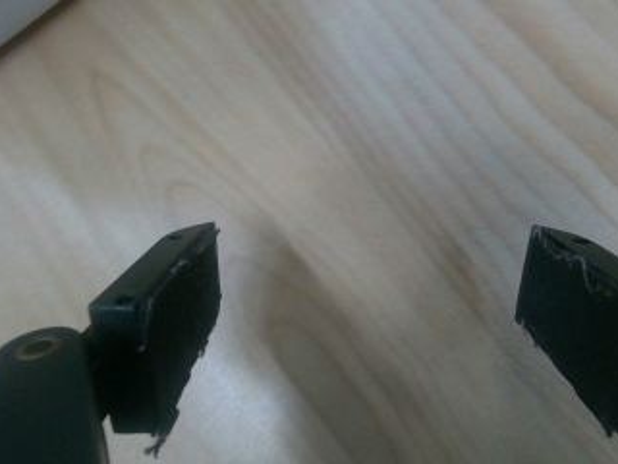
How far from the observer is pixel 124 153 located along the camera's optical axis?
0.13 m

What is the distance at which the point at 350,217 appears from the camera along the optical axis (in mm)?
122

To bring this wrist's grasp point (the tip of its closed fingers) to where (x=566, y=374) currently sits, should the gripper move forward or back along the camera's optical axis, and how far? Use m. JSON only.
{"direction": "back", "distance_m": 0.032}

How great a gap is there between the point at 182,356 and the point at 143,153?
0.244 ft

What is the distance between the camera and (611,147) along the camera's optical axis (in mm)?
118

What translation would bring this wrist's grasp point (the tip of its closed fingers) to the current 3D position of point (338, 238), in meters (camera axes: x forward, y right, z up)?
(0.009, -0.005, 0.007)

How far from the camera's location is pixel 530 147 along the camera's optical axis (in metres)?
0.12

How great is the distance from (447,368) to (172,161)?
10.0cm

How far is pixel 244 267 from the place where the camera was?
12.2cm

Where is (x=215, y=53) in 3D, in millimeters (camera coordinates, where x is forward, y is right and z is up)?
(133, -29, 56)

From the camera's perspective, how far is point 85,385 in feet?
0.19

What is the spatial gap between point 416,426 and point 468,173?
73 millimetres

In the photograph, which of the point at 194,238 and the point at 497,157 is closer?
the point at 194,238

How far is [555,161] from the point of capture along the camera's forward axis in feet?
0.39

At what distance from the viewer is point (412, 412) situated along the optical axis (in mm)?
112

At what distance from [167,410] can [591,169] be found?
126mm

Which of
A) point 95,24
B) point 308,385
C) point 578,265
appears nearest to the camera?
point 578,265

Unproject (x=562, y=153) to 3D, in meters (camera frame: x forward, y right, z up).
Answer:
(0.119, 0.074, 0.023)

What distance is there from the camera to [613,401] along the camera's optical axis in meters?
0.07

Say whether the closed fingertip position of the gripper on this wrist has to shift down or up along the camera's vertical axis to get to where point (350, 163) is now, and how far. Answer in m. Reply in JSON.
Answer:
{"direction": "up", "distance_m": 0.029}

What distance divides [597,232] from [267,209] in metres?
0.10

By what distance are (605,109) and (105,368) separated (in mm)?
143

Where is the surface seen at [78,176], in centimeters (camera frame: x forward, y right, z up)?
(13.1, -7.0, 1.7)

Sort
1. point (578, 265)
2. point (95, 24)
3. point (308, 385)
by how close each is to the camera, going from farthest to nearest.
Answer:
point (95, 24)
point (308, 385)
point (578, 265)

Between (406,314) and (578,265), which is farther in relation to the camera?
(406,314)

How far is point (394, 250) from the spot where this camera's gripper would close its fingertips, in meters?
0.01
